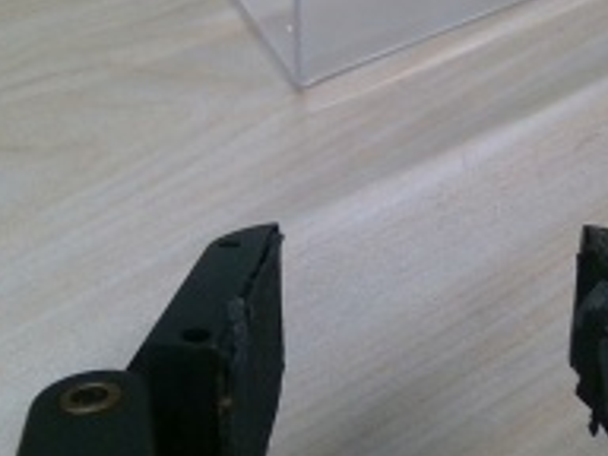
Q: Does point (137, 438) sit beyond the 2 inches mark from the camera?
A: yes
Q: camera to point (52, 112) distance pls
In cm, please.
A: Looks like 17.4 centimeters.
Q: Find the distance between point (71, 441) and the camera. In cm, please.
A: I'd say 6.5 centimeters.
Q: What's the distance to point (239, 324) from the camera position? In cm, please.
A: About 8.0 centimeters from the camera.
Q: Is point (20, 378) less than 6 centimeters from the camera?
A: no
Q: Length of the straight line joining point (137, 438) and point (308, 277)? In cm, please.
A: Looks like 8.7 centimeters.
